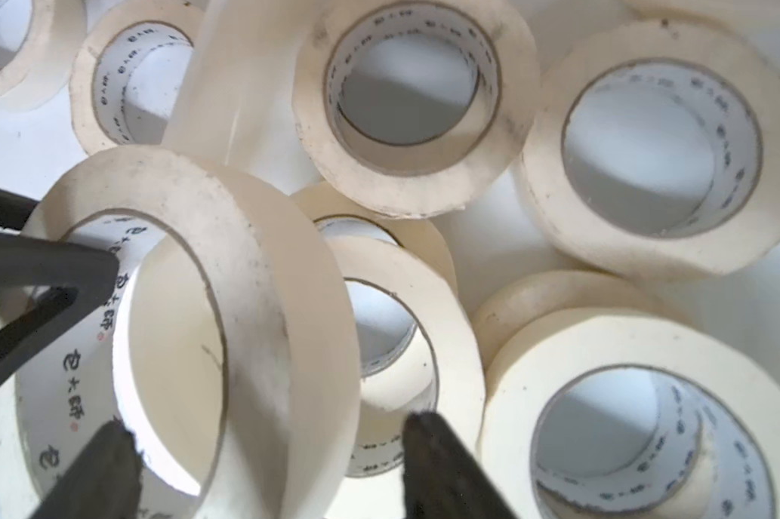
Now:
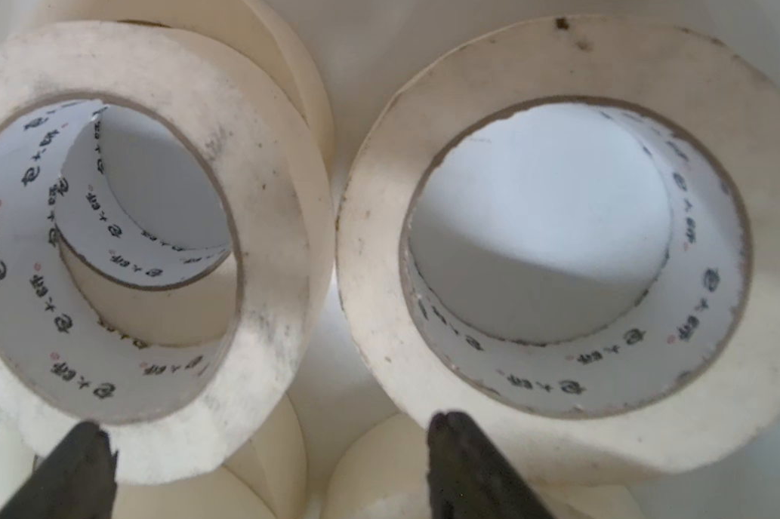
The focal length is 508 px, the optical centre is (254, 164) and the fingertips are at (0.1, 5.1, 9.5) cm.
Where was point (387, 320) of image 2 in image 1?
[549, 172]
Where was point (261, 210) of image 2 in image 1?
[517, 61]
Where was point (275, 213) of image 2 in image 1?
[525, 63]
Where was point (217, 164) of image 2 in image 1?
[495, 40]
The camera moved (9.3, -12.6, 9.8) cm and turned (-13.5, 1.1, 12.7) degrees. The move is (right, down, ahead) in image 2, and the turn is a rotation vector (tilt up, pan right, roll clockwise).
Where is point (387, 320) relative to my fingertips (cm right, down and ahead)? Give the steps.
Same point in image 1: (549, 172)
Lens distortion: small
Corrected for the turn = (549, 172) rotated by (13.5, -1.1, -12.7) degrees = (528, -15)
Parallax in y = -15 − 320 = -335 px
Pixels from centre = -15 − 164 = -179 px
Depth = (focal length × move down − pixels from centre × move ahead) ÷ parallax = (508 × (-12.6) − (-179) × 9.8) ÷ (-335) = (-6400.8 − (-1754.2)) ÷ (-335) = -4646.6 ÷ (-335) = 13.9 cm
Right of the camera ≈ 3.6 cm
Down from the camera ≈ 4.0 cm
Offset = (right, down, depth) − fingertips = (3.6, 4.0, 13.9) − (0.1, 5.1, 9.5) = (3.5, -1.1, 4.4) cm
If I closed now, would that point be between the fingertips? no
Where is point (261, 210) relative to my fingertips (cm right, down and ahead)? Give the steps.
Same point in image 1: (517, 61)
Lens distortion: small
Corrected for the turn = (517, 61) rotated by (13.5, -1.1, -12.7) degrees = (484, -131)
Parallax in y = -131 − 210 = -341 px
Pixels from centre = -131 − 164 = -295 px
Depth = (focal length × move down − pixels from centre × move ahead) ÷ parallax = (508 × (-12.6) − (-295) × 9.8) ÷ (-341) = (-6400.8 − (-2891)) ÷ (-341) = -3509.8 ÷ (-341) = 10.3 cm
Right of the camera = (x − centre x) × depth ÷ focal length = (261 − 254) × 10.3 ÷ 508 = 0.1 cm
Down from the camera = (y − centre y) × depth ÷ focal length = (210 − 164) × 10.3 ÷ 508 = 0.9 cm
Offset = (right, down, depth) − fingertips = (0.1, 0.9, 10.3) − (0.1, 5.1, 9.5) = (0.0, -4.2, 0.8) cm
If I closed now, would that point be between the fingertips? no
